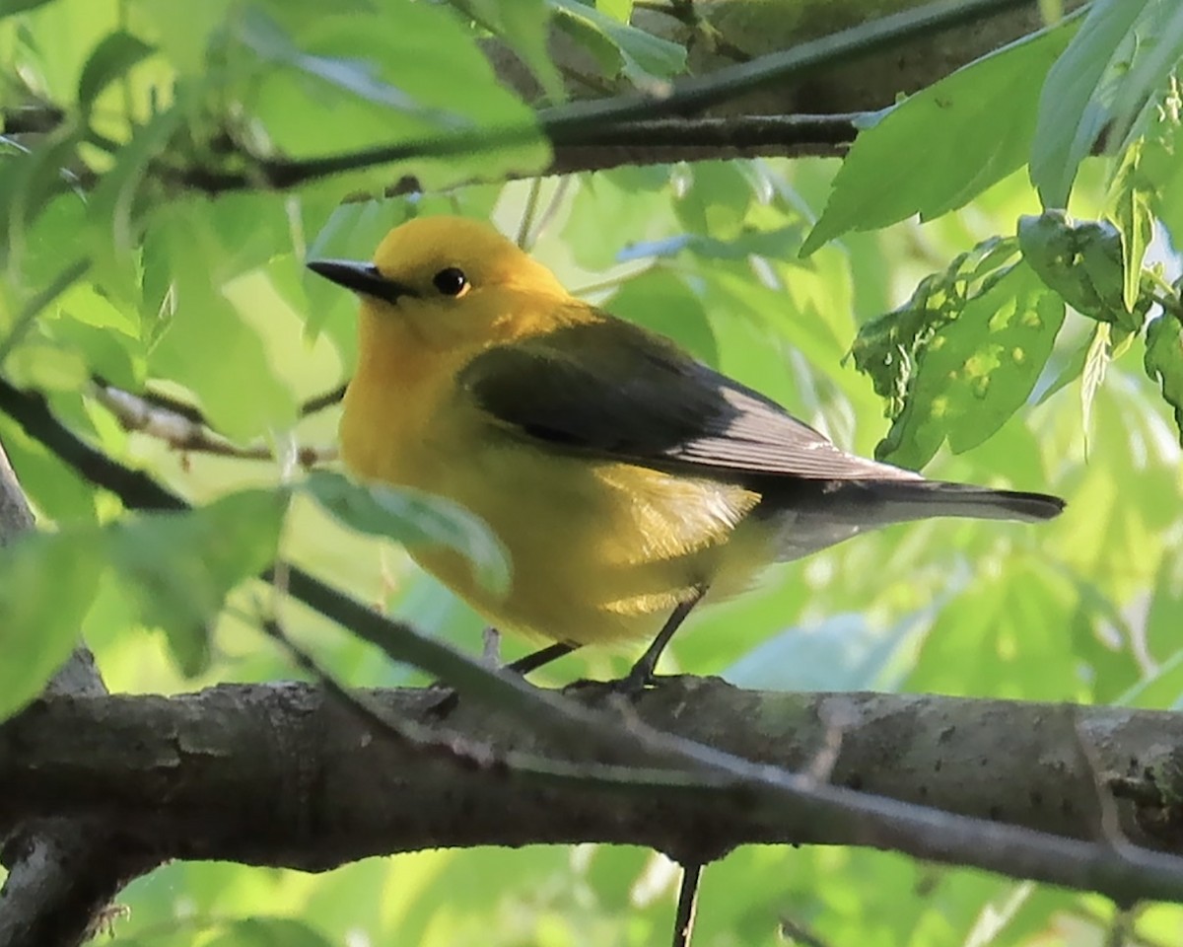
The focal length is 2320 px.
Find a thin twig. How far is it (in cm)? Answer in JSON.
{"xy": [190, 428], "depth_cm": 43.5}
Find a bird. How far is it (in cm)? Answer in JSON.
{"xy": [591, 446], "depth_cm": 40.8}
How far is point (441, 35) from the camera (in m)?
0.241
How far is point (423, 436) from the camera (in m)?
0.402
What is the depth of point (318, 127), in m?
0.243
